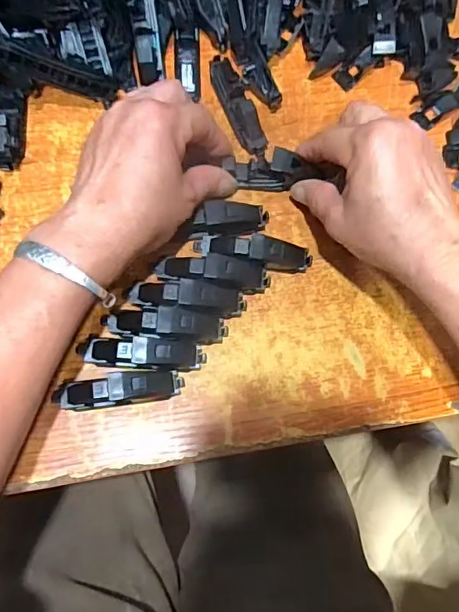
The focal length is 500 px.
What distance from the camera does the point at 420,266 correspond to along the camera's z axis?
0.936 ft

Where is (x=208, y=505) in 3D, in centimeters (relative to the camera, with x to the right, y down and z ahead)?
(-2.1, 20.1, 48.5)

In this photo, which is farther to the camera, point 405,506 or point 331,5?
point 405,506

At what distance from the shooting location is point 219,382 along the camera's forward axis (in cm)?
33.8

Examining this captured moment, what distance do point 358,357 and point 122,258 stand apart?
0.177 metres

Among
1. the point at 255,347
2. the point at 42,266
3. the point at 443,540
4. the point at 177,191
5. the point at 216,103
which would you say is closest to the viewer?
the point at 42,266

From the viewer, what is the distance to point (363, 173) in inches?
11.69

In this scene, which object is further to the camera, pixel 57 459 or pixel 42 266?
pixel 57 459

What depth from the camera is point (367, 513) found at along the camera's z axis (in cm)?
70.7

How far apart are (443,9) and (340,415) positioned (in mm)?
343

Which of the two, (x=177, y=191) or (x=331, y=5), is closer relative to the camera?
(x=177, y=191)

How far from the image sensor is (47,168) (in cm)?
37.0

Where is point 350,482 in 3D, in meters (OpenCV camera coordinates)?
(0.185, 0.268, 0.728)

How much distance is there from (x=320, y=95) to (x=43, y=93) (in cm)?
20.9

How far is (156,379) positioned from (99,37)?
243 millimetres

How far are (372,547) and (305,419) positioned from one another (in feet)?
1.602

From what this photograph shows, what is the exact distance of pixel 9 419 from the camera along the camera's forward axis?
0.263 meters

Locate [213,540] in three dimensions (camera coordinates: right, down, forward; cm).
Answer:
(-1.6, 23.2, 47.1)

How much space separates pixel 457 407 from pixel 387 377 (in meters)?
0.056

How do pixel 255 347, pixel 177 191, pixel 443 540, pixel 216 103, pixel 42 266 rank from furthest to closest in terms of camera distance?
pixel 443 540 → pixel 216 103 → pixel 255 347 → pixel 177 191 → pixel 42 266

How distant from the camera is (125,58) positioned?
0.380 metres

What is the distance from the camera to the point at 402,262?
0.292m

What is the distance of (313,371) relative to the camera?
34.7 centimetres
